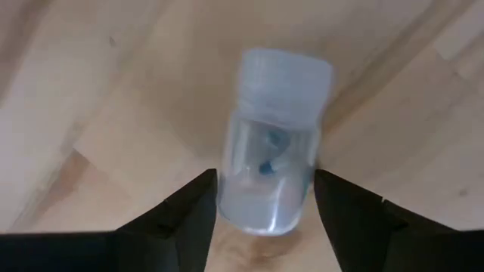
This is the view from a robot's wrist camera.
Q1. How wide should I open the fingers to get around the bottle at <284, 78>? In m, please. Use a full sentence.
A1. The span of the bottle at <284, 78> from edge to edge is 0.039 m.

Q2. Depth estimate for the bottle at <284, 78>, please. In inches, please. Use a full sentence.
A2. The bottle at <284, 78> sits 3.8 in from the camera.

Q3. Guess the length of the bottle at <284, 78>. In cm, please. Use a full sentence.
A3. The true length of the bottle at <284, 78>, not its pixel size, is 7.8 cm.

